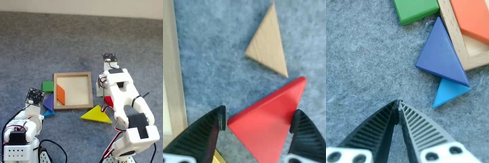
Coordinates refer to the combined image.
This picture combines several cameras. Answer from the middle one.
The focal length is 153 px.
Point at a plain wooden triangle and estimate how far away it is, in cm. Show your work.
Position in the image: (268, 44)
Edges: (247, 45), (280, 39)
Span in pixels = sqrt((280 - 247)^2 + (45 - 39)^2) = 34 px
True span ≈ 2.1 cm
Distance = focal length * true span / span in pixels = 153 * 2.1 / 34 = 9.5 cm
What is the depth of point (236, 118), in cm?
12.2
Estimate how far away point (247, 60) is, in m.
0.112
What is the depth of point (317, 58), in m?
0.111
